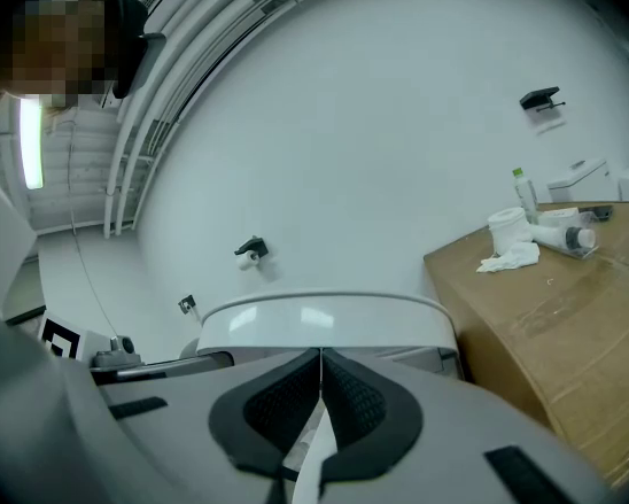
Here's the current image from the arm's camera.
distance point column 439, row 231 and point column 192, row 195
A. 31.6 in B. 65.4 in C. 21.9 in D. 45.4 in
B. 65.4 in
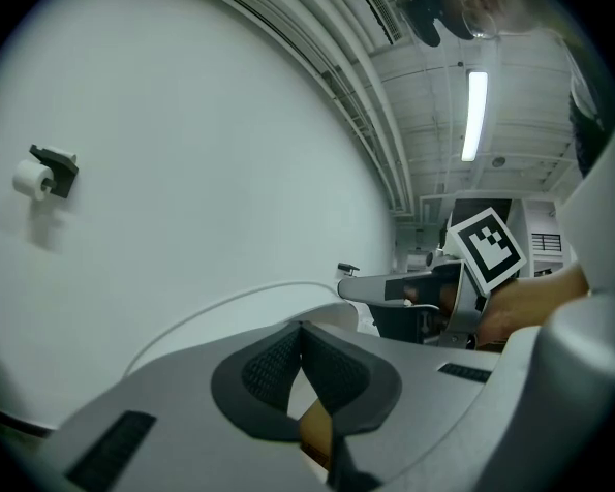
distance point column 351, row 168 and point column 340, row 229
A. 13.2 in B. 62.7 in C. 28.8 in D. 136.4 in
C. 28.8 in
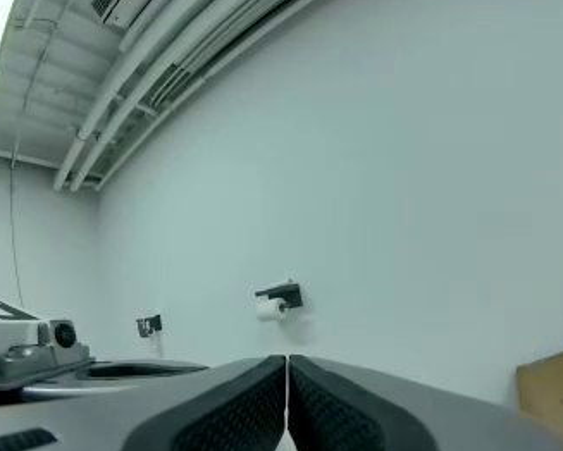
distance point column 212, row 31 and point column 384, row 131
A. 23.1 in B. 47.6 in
B. 47.6 in
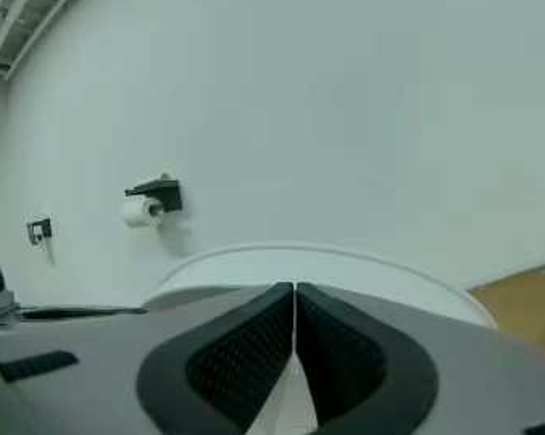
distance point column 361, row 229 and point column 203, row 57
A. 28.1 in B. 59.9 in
A. 28.1 in
